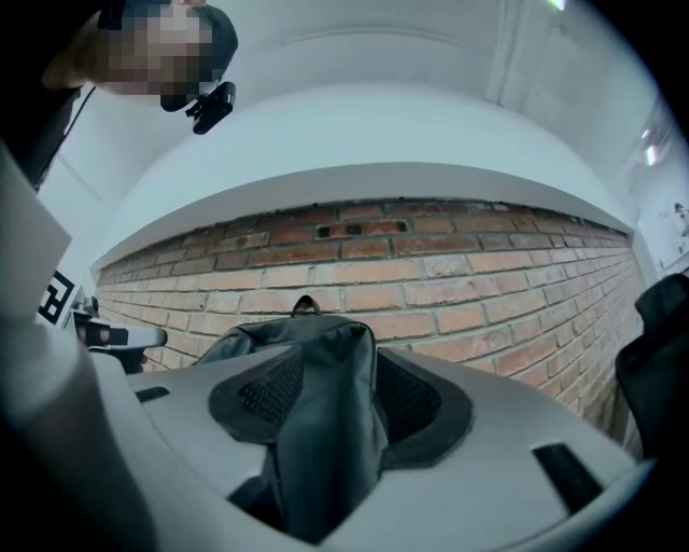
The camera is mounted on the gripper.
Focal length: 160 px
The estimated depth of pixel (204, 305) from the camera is 35cm.
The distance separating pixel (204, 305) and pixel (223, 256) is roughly 15cm.
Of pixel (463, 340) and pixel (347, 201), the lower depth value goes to pixel (463, 340).
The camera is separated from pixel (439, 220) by 38cm.
